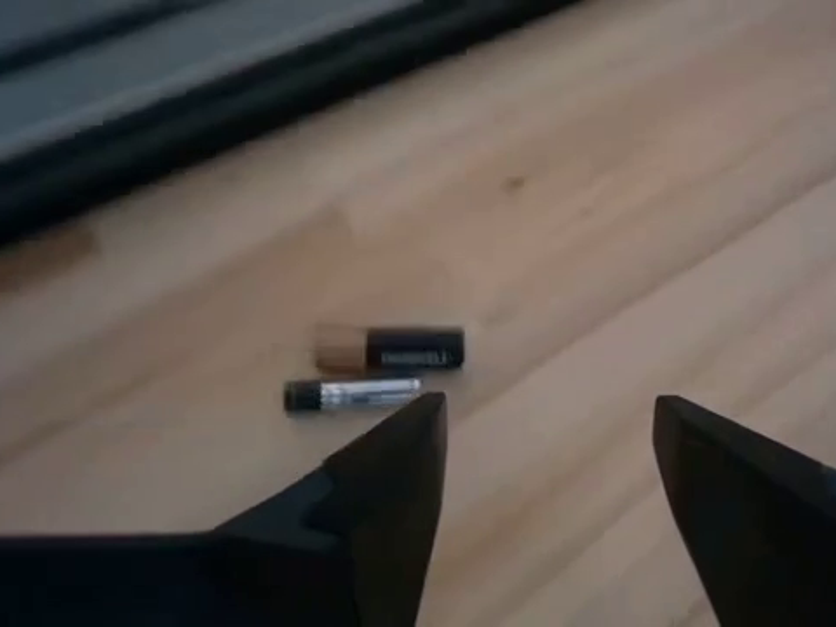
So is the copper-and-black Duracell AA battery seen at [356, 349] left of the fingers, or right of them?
Left

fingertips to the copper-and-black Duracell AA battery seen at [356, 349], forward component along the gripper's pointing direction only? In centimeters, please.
7 cm

